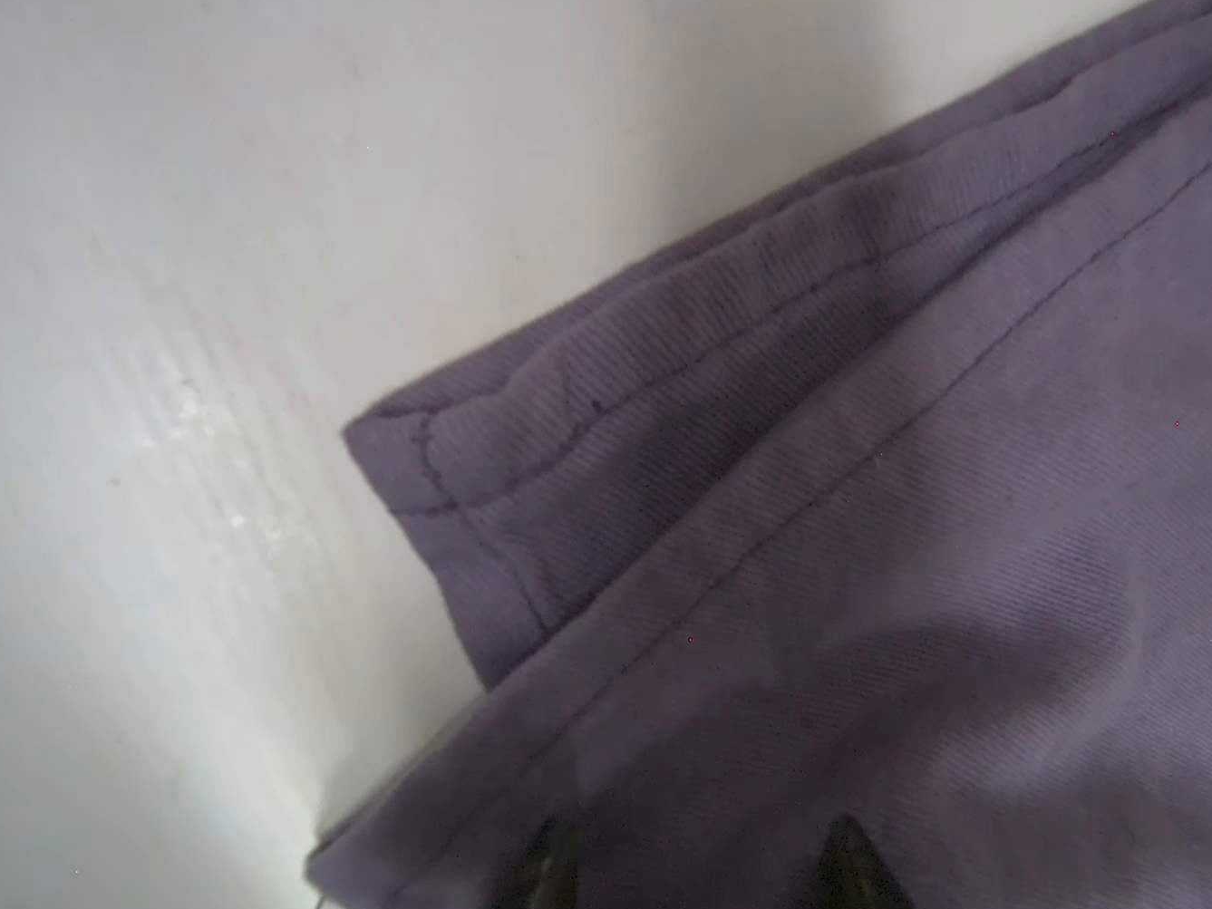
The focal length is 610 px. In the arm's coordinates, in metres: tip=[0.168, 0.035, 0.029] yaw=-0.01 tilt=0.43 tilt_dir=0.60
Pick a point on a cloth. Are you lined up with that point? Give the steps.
Cloth: pixel (903, 522)
Spot straight below the gripper: (659, 763)
Gap right in the image ~ 0.040 m
Gap up in the image ~ 0.043 m
Image right, in the arm's axes = (cos(yaw), sin(yaw)) = (cos(-0.01), sin(-0.01)) = (1.000, -0.010)
Image up, in the arm's axes = (-sin(yaw), cos(yaw)) = (0.010, 1.000)
Move = gap right * image right + gap up * image up = 0.040 * (1.000, -0.010) + 0.043 * (0.010, 1.000) = (0.040, 0.043) m
New position = tip + move = (0.168, 0.035) + (0.040, 0.043) = (0.208, 0.078) m
Distance to move = sqrt(0.040**2 + 0.043**2) = 0.059 m
Lined up (within 0.02 m)? 0.059 >= 0.02, so no
